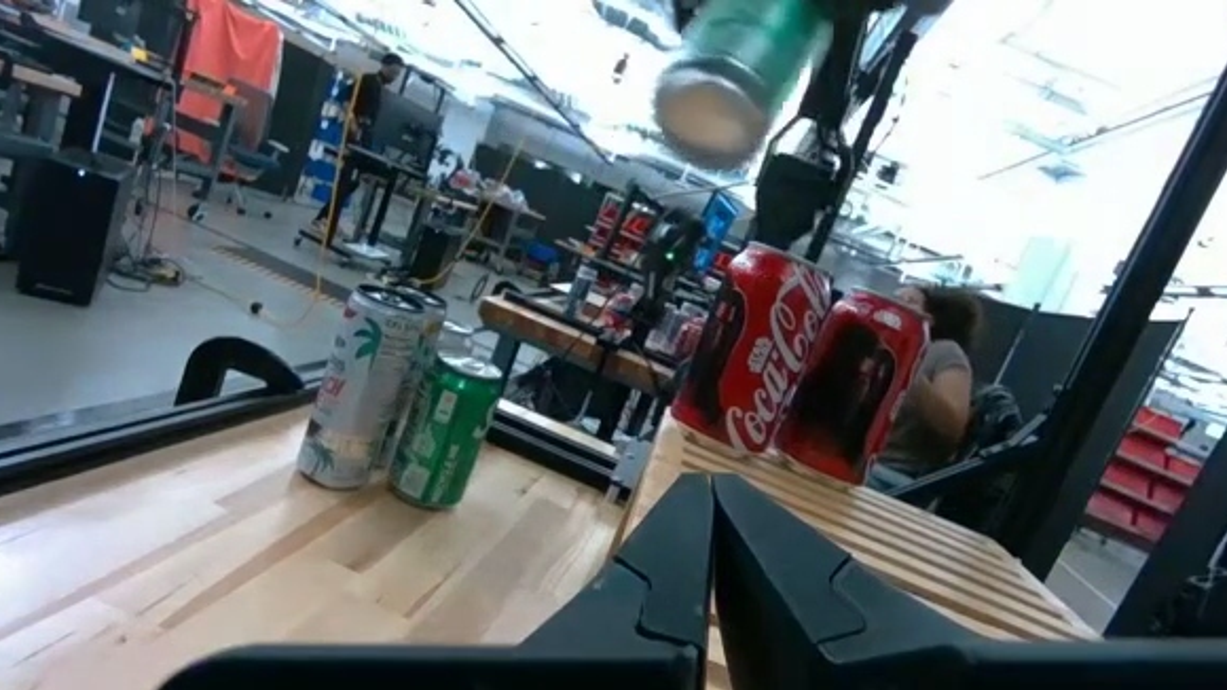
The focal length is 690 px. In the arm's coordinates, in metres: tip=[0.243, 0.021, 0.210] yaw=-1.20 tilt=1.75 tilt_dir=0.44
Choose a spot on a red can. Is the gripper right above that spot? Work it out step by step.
Red can: at (771, 303)
Spot straight below the gripper: below the picture
Error right in the picture ≈ 0.051 m
Error up in the picture ≈ 0.324 m
Picture right, in the arm's axes = (cos(yaw), sin(yaw)) = (cos(-1.20), sin(-1.20)) = (0.362, -0.932)
Picture up, in the arm's axes = (-sin(yaw), cos(yaw)) = (0.932, 0.362)
Move = error right × picture right + error up × picture up = 0.051 × (0.362, -0.932) + 0.324 × (0.932, 0.362) = (0.320, 0.070) m
Target = tip + move = (0.243, 0.021) + (0.320, 0.070) = (0.563, 0.091) m
Length of the move = √(0.320² + 0.070²) = 0.328 m
Lined up (within 0.02 m)? 0.328 ≥ 0.02, so no
